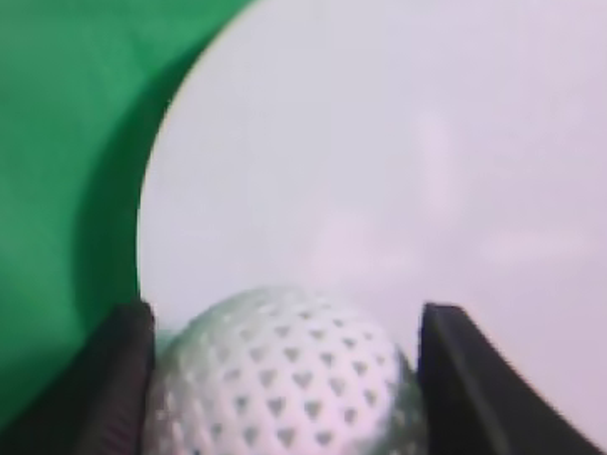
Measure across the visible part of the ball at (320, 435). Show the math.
Physical size: about 3.5 cm
Opposite edges: (144, 435), (425, 435)
Size in the image = 425 - 144 = 281 px
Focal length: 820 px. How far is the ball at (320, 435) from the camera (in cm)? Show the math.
Depth = focal length * physical size / size in the image = 820 * 3.5 / 281 = 10.2 cm
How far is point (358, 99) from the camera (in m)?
0.162
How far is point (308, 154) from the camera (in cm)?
16.5
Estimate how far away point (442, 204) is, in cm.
16.3
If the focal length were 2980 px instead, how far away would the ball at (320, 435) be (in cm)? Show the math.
Depth = focal length * physical size / size in the image = 2980 * 3.5 / 281 = 37.1 cm
